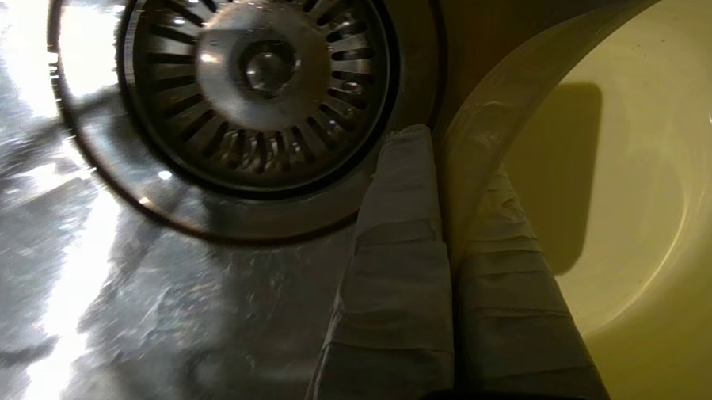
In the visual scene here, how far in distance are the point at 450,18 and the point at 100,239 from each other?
14.3 cm

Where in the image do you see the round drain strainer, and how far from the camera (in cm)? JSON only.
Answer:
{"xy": [259, 62], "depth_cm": 17.1}

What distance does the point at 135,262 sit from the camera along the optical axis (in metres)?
0.18

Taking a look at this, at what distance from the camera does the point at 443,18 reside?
0.570 feet

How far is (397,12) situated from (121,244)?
0.409 ft

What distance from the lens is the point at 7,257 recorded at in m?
0.17

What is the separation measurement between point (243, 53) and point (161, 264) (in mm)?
80

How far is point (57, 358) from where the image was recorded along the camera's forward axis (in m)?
0.19

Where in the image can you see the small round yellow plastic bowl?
(703, 205)

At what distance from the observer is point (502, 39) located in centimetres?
18.1

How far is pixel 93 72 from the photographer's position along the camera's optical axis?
6.31 inches

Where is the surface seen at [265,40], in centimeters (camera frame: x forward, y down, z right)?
(16.9, -5.3, -3.0)

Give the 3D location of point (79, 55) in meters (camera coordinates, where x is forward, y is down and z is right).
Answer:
(0.158, -0.044, -0.084)

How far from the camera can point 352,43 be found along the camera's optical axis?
0.17 meters

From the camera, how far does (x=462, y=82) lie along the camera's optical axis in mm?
182
